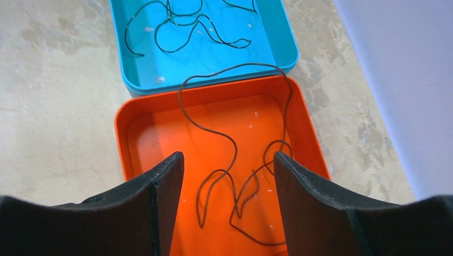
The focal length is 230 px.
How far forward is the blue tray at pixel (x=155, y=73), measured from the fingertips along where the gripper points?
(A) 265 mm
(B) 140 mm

B

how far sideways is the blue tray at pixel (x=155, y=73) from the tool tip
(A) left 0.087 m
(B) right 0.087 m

A

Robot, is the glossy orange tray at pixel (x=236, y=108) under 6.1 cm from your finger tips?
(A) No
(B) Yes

A

